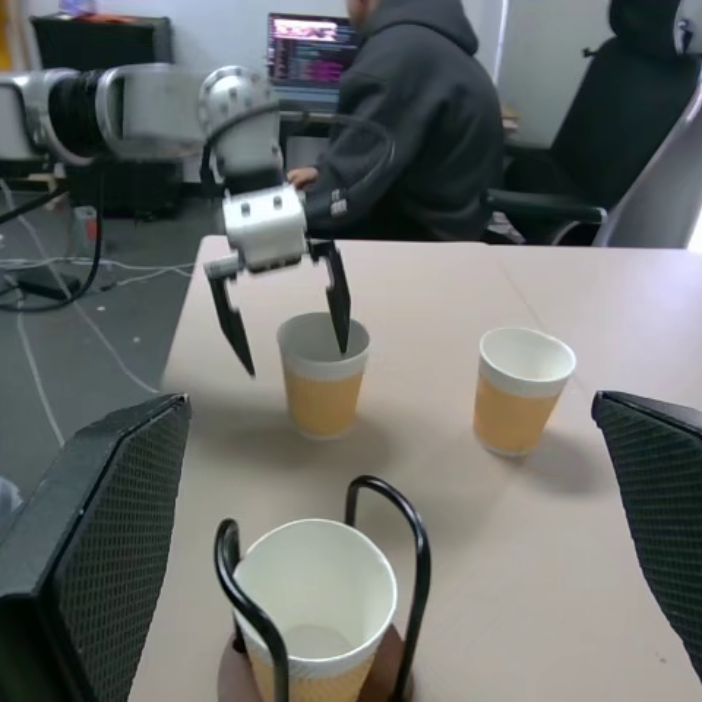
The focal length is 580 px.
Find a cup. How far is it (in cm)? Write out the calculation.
Position in the image: (509, 423)
Edges: (483, 443), (539, 332)
Apparent size = √((539 - 483)² + (443 - 332)²) = 124 px
Physical size ≈ 10.2 cm
Distance = focal length × physical size / apparent size = 580 × 10.2 / 124 = 47.7 cm
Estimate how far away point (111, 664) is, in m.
0.068
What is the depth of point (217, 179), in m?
0.402
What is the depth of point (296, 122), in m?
0.422
